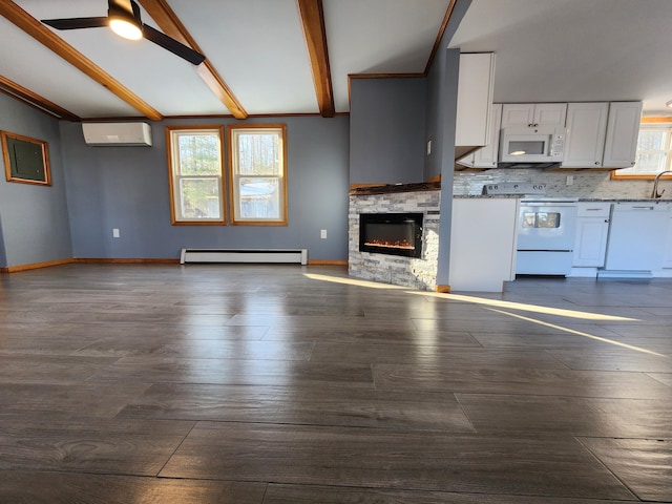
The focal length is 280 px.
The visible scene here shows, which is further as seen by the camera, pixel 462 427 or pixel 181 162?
pixel 181 162

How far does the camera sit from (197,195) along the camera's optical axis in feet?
13.5

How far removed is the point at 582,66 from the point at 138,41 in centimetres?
415

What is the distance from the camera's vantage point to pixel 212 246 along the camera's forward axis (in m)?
4.16

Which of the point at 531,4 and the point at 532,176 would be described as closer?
the point at 531,4

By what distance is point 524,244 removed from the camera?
3230 mm

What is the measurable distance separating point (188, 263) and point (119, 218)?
4.11ft

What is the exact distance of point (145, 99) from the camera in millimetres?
3482

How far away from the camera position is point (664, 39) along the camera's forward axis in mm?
2143

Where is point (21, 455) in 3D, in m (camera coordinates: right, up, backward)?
(-0.85, -0.55, -0.74)

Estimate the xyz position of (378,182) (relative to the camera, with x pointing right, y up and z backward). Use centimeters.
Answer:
(50, 83, -326)

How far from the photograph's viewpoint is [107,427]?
0.84 meters

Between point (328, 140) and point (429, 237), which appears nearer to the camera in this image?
point (429, 237)

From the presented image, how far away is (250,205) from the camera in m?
4.12

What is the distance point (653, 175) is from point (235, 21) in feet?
17.6

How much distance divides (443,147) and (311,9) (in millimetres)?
1495

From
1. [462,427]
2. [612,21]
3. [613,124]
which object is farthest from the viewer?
[613,124]

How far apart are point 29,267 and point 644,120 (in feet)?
27.6

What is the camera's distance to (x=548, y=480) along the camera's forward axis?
67 cm

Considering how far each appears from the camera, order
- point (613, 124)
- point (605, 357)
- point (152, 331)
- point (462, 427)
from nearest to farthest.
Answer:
point (462, 427)
point (605, 357)
point (152, 331)
point (613, 124)

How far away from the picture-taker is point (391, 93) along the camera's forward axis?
10.2 ft

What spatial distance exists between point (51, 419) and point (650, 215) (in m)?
5.10

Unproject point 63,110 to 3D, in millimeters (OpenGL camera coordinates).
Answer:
(-3693, 1914, -3730)
